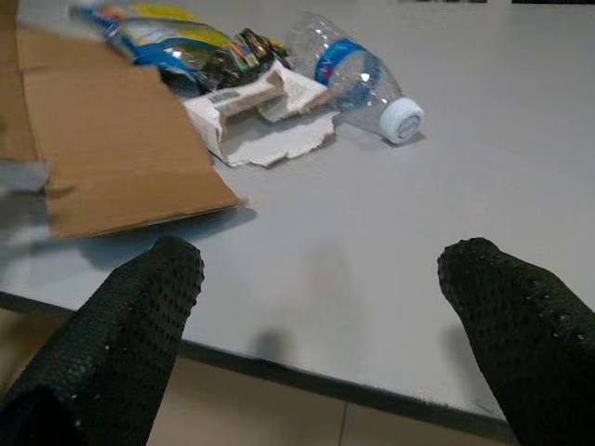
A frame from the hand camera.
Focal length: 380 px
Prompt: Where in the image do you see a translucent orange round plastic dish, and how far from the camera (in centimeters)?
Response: not visible

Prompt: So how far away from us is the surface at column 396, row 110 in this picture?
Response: 26.8 cm

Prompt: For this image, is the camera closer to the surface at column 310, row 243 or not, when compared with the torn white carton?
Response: yes

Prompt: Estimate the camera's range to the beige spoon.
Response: beige spoon not visible

